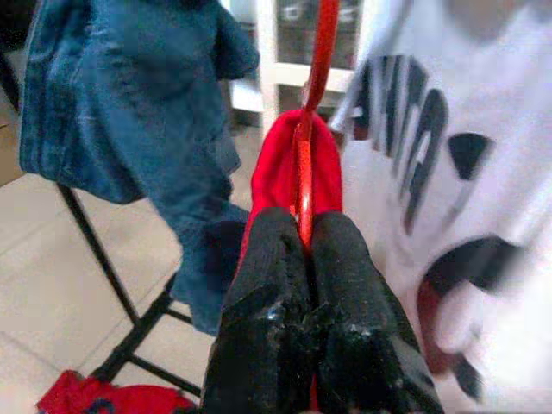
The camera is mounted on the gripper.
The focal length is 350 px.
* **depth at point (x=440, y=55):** 24.9 centimetres
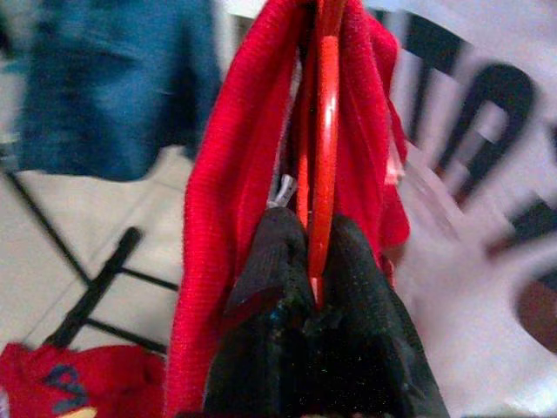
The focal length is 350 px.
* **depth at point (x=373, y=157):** 11.4 centimetres
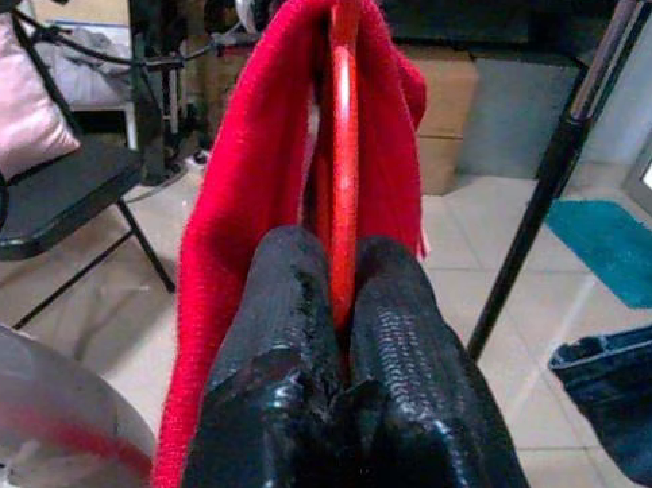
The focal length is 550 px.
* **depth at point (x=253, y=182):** 11.5 centimetres
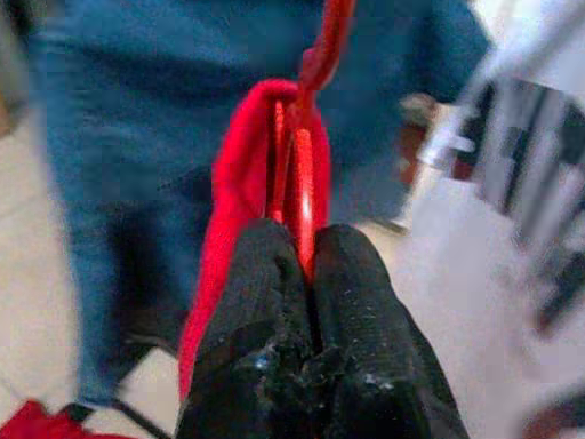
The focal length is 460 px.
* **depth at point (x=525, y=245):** 33.0 centimetres
